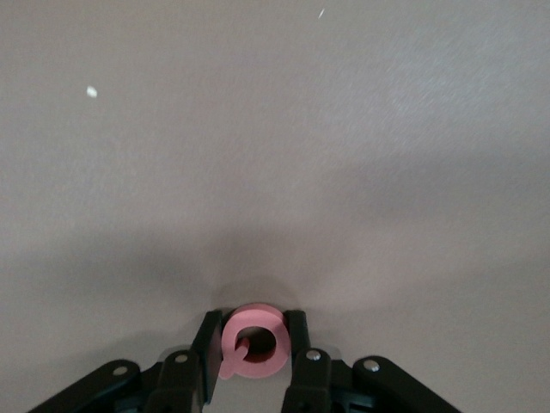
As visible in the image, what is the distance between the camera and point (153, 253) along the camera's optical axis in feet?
0.515

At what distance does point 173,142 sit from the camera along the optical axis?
0.153 m

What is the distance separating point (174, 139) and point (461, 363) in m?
0.172

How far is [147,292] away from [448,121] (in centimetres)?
16.0

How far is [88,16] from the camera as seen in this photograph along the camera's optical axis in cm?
15.0

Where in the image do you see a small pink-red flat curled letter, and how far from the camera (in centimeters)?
(252, 340), 15.5 centimeters

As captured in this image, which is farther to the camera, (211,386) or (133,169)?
(133,169)

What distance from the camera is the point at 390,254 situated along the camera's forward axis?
0.154 m

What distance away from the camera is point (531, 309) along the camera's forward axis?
0.505 feet

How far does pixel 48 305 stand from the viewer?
161 mm

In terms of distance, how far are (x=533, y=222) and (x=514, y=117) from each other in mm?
49

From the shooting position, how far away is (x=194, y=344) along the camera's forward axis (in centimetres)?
12.8

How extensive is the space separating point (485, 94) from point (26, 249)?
0.742 ft

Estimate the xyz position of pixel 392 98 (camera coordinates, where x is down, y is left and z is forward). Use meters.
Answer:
(-0.049, -0.052, 0.148)

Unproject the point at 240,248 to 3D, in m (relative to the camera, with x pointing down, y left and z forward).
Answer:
(0.019, 0.017, 0.156)

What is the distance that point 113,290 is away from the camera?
0.159 m
